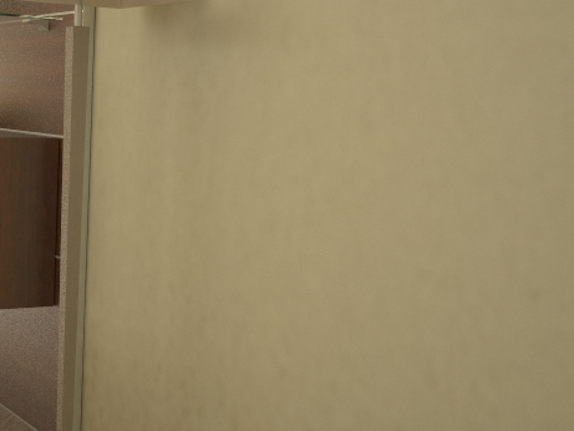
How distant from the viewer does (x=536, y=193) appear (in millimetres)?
2031

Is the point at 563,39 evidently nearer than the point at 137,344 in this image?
Yes

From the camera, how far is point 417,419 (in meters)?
2.29

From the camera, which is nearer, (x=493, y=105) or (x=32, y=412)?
(x=493, y=105)

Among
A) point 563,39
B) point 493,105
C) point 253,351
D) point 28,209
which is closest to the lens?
point 563,39

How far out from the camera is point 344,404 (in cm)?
248

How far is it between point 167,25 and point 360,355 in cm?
118

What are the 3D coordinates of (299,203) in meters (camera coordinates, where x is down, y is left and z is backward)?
(-0.03, -0.03, -2.60)

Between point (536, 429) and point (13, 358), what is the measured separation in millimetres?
2435

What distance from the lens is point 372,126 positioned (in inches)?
93.9

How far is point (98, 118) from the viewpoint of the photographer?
3.47 metres

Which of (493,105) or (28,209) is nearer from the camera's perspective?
(493,105)

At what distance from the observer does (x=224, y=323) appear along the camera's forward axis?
113 inches

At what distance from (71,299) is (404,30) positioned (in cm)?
119

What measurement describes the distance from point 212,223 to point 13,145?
954 mm

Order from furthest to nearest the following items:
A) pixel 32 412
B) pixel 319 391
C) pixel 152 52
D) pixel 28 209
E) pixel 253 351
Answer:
pixel 32 412 → pixel 28 209 → pixel 152 52 → pixel 253 351 → pixel 319 391

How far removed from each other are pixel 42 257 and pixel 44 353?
14.1 inches

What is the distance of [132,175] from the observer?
328 cm

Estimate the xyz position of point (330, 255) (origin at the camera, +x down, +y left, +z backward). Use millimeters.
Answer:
(91, -96, -2513)

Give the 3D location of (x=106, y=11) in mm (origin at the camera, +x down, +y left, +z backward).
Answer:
(-638, 563, -3412)

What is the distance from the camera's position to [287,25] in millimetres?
2632

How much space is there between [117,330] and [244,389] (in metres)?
0.71

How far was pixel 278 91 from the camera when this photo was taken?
2665 mm
